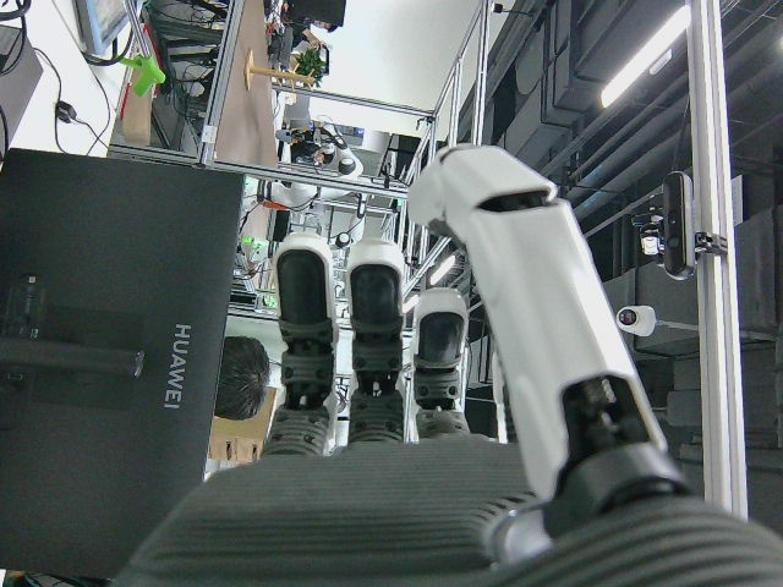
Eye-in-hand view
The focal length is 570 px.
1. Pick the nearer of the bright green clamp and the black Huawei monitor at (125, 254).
the black Huawei monitor
